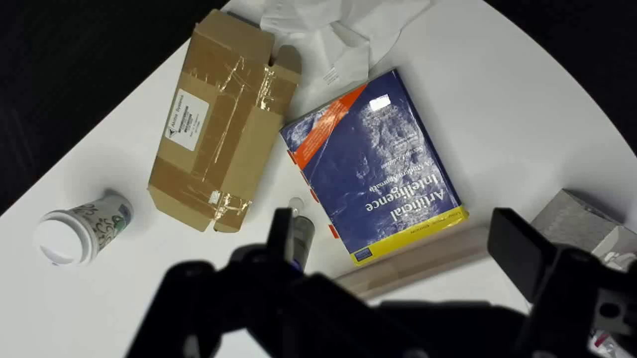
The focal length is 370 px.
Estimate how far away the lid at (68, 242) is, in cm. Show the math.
Actual span ≈ 8.1 cm
Edges: (34, 242), (89, 242)
Span in pixels = 89 - 34 = 55 px
Depth = focal length × actual span / span in pixels = 370 × 8.1 / 55 = 54.5 cm
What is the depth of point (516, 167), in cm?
52.8
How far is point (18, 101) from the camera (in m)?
1.421
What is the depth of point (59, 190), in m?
0.628
